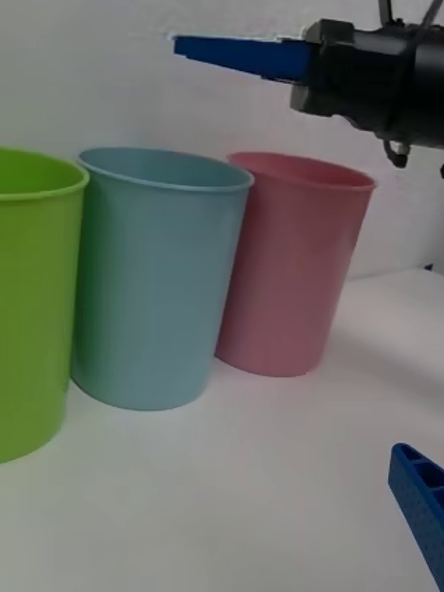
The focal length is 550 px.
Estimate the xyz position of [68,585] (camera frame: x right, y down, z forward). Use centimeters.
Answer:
(-9.2, 17.5, 31.9)

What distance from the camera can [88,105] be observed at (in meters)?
0.536

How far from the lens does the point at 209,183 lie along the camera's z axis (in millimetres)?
549

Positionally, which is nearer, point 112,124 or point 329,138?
point 112,124

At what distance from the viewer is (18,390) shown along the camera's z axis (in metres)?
0.392

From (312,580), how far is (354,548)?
1.83 inches

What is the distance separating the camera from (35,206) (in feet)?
1.125

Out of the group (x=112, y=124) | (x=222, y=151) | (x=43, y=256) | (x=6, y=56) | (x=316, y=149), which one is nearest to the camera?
(x=43, y=256)

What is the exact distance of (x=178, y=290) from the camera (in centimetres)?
45.6

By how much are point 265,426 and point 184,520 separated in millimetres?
146

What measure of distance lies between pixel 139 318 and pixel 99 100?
0.764 feet

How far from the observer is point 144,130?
0.583 m

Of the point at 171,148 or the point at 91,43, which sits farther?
the point at 171,148

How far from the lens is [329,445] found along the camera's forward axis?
1.613ft

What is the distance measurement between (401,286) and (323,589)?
0.667m

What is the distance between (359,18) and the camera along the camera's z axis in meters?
0.707

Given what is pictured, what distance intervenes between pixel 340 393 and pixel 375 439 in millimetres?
76

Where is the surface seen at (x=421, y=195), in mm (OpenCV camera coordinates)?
(348, -175, 980)

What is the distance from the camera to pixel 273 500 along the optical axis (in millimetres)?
415

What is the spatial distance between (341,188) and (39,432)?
339mm

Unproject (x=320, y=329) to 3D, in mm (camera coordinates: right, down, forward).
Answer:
(105, 36, 592)

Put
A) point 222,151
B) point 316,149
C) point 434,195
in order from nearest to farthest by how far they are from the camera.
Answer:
1. point 222,151
2. point 316,149
3. point 434,195

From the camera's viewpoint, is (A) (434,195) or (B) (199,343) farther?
(A) (434,195)
